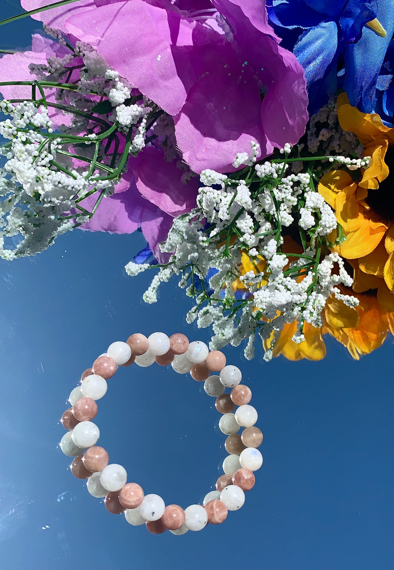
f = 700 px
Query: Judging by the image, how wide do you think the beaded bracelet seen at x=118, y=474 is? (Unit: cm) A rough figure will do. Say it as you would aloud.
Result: Seven centimetres.
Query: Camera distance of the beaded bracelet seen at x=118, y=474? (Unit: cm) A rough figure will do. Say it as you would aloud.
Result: Twenty-three centimetres.
